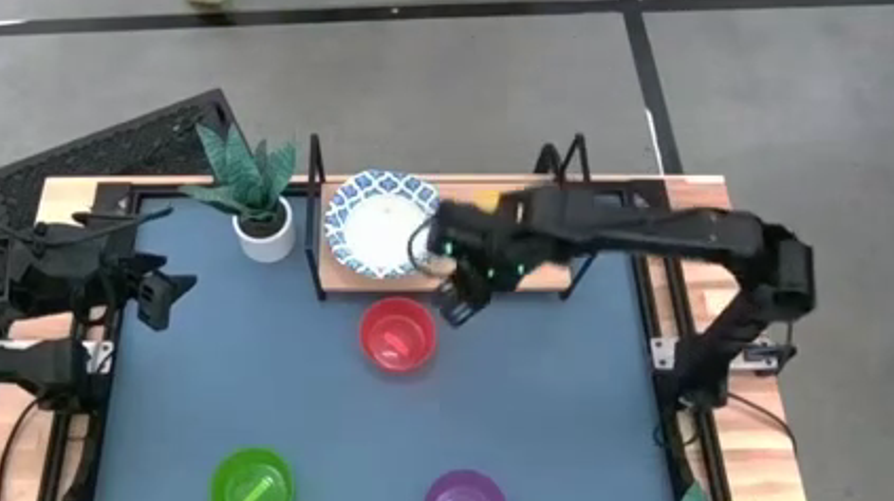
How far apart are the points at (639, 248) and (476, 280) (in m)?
0.216
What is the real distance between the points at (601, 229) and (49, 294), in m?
0.555
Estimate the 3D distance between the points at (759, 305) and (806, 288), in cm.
4.4
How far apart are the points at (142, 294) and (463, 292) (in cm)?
37.6
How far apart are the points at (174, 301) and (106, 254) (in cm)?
8.9
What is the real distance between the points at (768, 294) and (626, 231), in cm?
15.3
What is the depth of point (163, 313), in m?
0.746
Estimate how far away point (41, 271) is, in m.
0.652
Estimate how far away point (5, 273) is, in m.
0.667
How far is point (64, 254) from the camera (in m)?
0.653
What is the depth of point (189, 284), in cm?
82.8
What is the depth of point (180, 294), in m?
0.820
